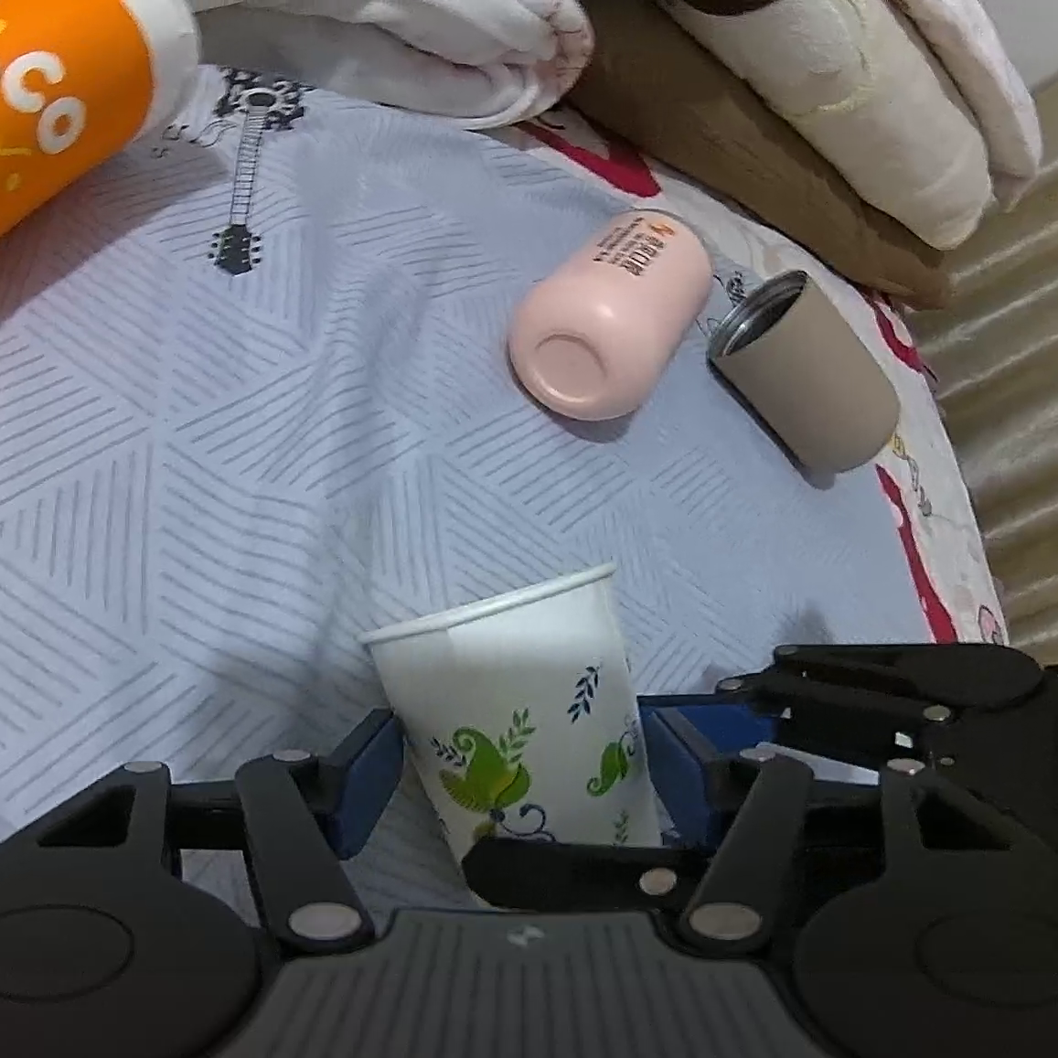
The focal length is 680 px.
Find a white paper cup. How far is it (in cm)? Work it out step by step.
Pixel: (514, 703)
Edges: (410, 744), (635, 704)
Size in pixels = sqrt((635 - 410)^2 + (744 - 704)^2) = 229 px
Real size: about 5.0 cm
Distance = focal length * real size / size in pixels = 680 * 5.0 / 229 = 14.8 cm
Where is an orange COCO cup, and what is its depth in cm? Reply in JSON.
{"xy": [32, 92], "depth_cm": 10.4}
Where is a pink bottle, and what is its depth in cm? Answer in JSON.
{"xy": [591, 344], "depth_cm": 22.3}
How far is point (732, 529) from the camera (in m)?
0.31
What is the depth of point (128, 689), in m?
0.14
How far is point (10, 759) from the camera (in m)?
0.12
